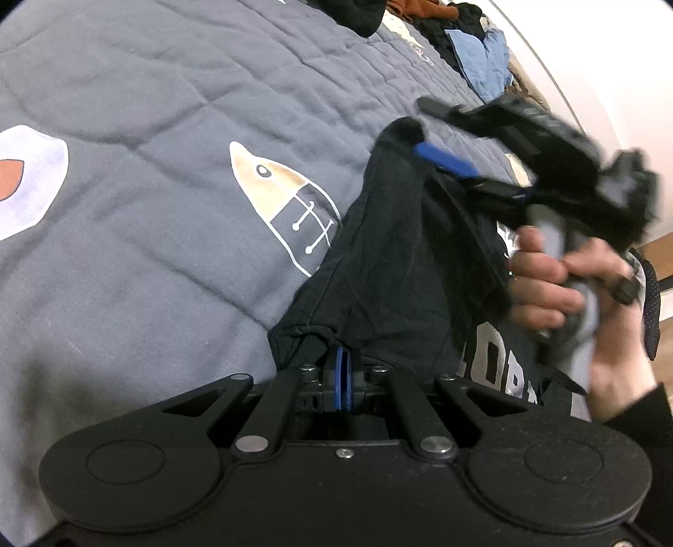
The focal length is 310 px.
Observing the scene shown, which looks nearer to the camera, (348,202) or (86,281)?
(86,281)

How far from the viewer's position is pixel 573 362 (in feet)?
0.49

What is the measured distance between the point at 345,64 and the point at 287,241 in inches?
9.05

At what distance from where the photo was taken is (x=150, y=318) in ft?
0.34

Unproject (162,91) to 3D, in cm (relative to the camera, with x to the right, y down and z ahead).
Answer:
(-10.3, -10.5, 13.2)

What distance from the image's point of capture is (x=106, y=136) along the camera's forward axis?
107 millimetres

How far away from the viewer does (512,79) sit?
0.94m

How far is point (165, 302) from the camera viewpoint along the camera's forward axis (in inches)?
4.32

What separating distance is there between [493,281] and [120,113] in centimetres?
32.0

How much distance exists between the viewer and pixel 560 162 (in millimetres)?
158

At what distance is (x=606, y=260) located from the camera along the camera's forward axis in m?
0.15

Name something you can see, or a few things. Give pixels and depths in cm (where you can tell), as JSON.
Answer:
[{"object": "bed", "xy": [168, 105], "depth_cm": 13.3}, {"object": "black shirt", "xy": [391, 269]}]

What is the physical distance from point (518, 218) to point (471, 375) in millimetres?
134

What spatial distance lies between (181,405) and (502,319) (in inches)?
11.68

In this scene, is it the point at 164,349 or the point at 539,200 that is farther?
the point at 539,200

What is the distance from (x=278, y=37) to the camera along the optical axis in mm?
217

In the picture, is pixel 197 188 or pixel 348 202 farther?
pixel 348 202

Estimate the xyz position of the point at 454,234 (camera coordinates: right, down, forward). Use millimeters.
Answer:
(95, -37, 258)
